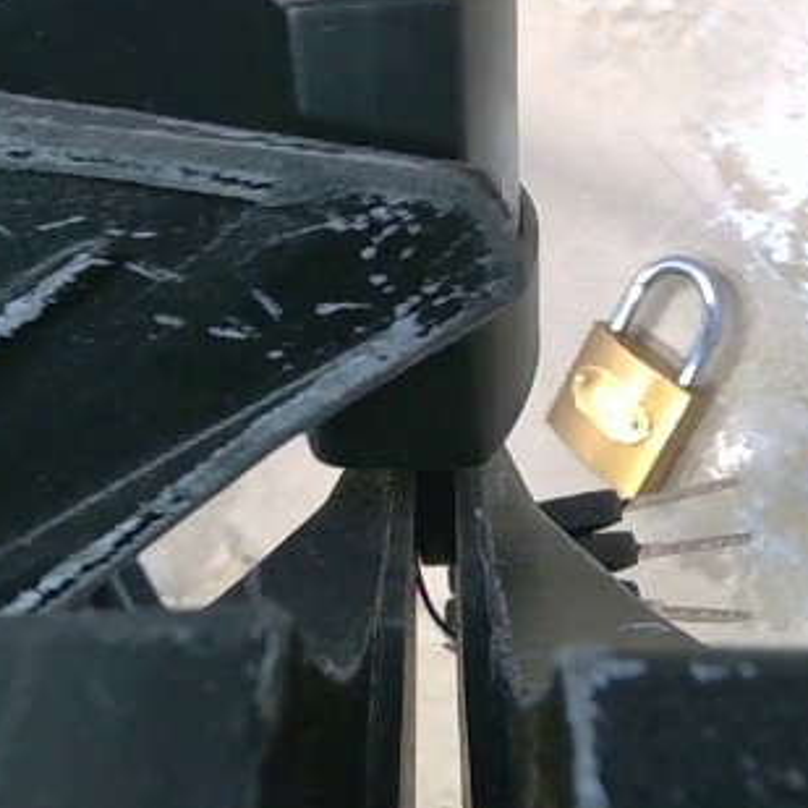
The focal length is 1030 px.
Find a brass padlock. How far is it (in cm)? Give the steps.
Location: (623, 409)
Opposite edges: (594, 468), (701, 264)
Size in pixels = sqrt((701 - 594)^2 + (468 - 264)^2) = 230 px
Actual size ≈ 5.7 cm
Distance = focal length * actual size / size in pixels = 1030 * 5.7 / 230 = 25.5 cm
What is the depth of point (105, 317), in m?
0.090
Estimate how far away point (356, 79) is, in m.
0.090
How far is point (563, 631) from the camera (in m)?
0.076
